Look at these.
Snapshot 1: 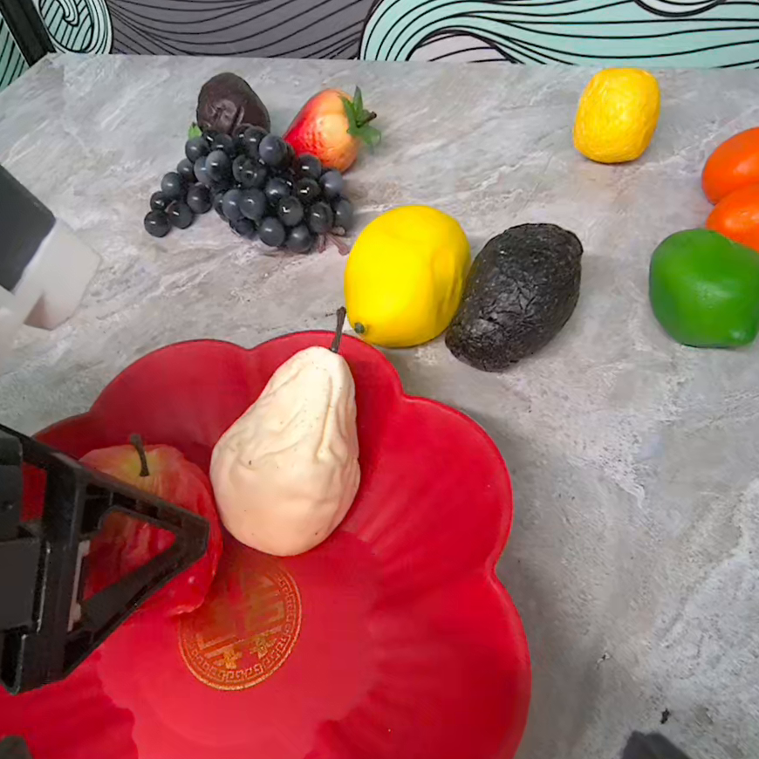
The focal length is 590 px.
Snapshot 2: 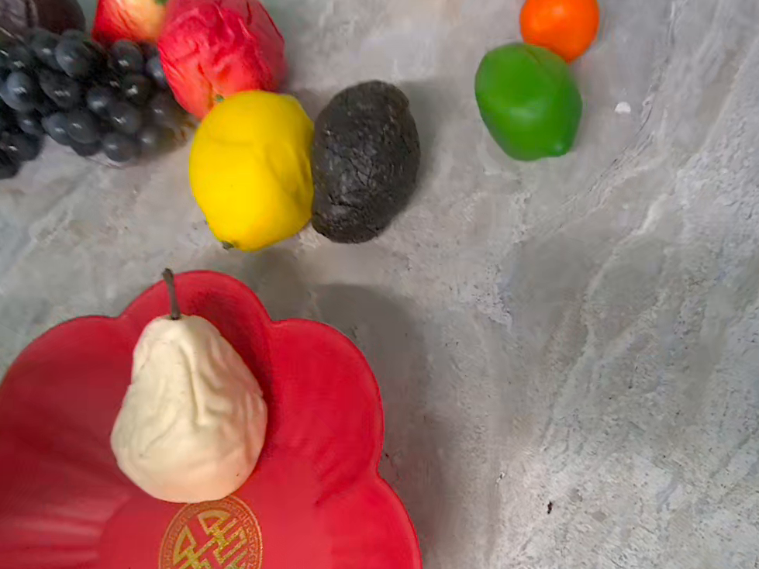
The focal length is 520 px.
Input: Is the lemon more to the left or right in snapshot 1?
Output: right
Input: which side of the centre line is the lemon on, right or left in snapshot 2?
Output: left
